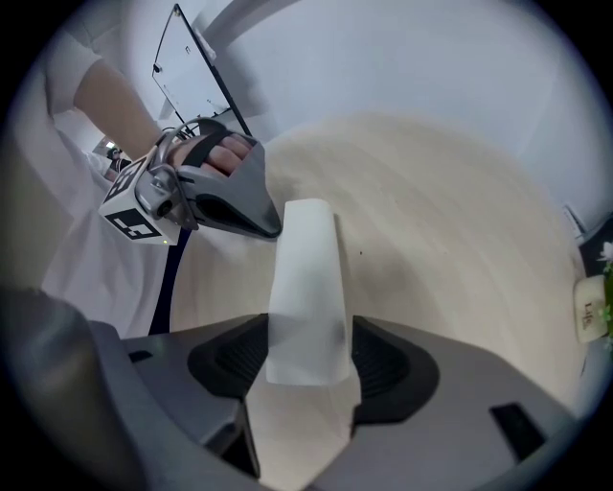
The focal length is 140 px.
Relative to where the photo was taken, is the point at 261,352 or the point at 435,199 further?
the point at 435,199

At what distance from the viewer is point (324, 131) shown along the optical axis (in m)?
0.315

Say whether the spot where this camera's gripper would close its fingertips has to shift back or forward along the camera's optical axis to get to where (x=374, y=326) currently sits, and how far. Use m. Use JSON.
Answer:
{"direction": "back", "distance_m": 0.036}

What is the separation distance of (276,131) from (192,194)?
121.8cm

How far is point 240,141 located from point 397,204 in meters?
0.204

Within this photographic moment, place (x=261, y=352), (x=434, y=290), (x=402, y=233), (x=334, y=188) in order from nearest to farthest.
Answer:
1. (x=261, y=352)
2. (x=434, y=290)
3. (x=402, y=233)
4. (x=334, y=188)

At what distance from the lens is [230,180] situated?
0.107 m

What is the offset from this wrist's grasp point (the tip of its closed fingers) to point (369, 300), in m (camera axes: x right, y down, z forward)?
(0.066, 0.002, 0.025)

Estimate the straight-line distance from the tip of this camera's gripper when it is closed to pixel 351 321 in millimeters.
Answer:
56

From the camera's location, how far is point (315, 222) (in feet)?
0.536

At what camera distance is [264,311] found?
0.486 feet

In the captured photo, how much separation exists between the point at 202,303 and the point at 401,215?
0.298 metres

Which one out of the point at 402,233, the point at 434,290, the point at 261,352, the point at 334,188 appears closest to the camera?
the point at 261,352

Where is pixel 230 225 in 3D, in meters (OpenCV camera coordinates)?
(-0.092, -0.022, 0.154)

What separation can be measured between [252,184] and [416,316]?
20.4 cm

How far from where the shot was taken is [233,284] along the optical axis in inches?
6.78

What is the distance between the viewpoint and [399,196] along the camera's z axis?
0.179 m

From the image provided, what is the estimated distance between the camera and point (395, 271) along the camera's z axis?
0.453ft

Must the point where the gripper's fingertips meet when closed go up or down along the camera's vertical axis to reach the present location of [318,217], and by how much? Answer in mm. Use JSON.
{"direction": "up", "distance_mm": 85}

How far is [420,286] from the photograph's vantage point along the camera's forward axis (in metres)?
0.125

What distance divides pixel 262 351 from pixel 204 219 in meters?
0.146

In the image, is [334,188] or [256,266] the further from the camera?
[334,188]

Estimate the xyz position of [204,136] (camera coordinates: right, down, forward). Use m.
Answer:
(-0.110, -0.113, 0.110)

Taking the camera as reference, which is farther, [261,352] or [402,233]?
[402,233]

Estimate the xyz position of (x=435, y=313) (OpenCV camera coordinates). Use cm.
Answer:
(12.6, 6.8, 10.9)

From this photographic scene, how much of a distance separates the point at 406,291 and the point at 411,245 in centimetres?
5.4

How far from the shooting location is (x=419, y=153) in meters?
0.215
